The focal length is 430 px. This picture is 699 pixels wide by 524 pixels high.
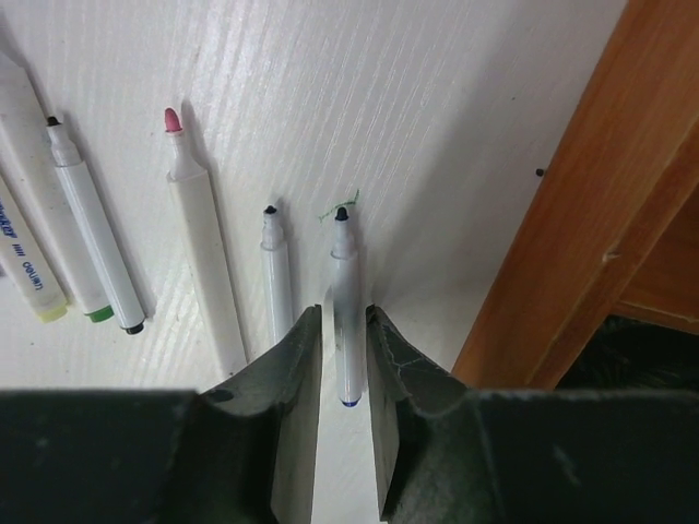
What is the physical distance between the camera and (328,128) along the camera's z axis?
12.0 cm

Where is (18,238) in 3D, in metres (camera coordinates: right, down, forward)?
(-0.124, -0.009, 0.157)

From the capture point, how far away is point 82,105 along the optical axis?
0.129m

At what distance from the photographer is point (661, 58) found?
74 millimetres

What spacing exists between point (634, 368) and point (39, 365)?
0.246m

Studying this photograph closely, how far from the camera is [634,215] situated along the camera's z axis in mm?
71

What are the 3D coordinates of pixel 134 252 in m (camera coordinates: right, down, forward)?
(-0.080, -0.004, 0.157)

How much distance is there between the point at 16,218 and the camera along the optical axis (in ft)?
0.508

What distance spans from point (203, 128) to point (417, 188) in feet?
0.217

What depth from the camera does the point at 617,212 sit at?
0.249 ft

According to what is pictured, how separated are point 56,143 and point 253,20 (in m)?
0.076

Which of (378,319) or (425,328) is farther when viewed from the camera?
(425,328)

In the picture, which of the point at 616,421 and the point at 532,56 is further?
the point at 532,56

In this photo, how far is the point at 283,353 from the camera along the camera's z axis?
99 mm

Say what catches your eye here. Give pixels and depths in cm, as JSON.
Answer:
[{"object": "thin white uncapped pen barrel", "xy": [346, 284], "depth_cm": 14.5}]

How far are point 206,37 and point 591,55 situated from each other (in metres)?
0.097

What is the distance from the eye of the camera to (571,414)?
34 millimetres

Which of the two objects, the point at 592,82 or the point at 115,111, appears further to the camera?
the point at 115,111
